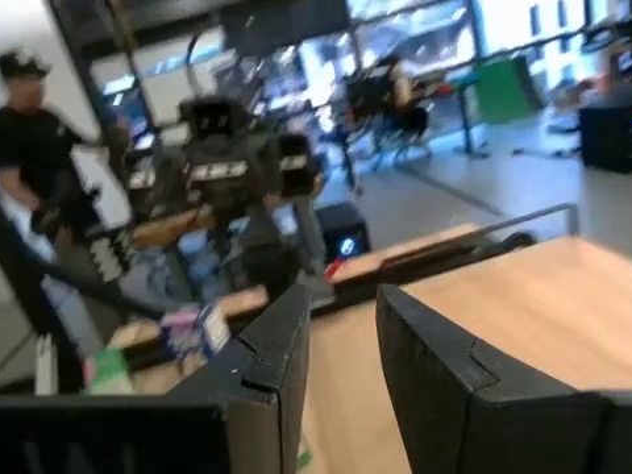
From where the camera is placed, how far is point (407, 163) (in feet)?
15.26

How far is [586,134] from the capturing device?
10.677ft

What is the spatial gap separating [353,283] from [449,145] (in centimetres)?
399.8

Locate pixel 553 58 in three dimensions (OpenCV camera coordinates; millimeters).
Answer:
(2260, -1698, 4057)

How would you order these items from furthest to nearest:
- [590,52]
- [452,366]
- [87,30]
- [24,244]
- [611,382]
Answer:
[590,52] → [87,30] → [24,244] → [611,382] → [452,366]

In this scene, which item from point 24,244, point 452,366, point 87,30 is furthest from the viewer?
point 87,30

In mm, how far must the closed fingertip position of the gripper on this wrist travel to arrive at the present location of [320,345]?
541

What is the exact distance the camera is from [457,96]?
4283mm

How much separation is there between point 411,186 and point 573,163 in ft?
4.41

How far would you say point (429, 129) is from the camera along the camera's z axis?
4316mm

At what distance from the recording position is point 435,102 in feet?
13.98

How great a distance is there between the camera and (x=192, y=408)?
35mm

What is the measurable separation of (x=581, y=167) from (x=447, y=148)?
1.39 meters

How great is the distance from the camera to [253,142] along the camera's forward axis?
43.2 centimetres

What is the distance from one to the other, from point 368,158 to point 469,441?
4.39m

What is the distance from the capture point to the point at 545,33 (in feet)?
13.24

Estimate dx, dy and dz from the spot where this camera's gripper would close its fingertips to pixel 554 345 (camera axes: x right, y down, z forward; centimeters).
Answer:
(26.0, 10.5, 37.5)

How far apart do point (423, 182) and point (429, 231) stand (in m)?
1.25

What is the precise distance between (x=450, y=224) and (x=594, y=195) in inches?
37.08

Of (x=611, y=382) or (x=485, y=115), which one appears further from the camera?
(x=485, y=115)

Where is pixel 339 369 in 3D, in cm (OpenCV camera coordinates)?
(3.0, 17.5, 57.0)

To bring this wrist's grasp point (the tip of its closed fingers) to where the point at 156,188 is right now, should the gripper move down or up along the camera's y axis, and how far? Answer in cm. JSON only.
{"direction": "up", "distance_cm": 6.7}

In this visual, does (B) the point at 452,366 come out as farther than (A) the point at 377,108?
No

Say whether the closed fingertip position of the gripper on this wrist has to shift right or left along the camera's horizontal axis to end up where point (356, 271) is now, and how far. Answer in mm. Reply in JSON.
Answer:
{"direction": "right", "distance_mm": 68}

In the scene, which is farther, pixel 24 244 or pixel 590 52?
pixel 590 52

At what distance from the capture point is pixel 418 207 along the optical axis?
11.533 ft

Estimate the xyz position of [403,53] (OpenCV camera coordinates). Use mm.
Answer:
(807, -1696, 3943)
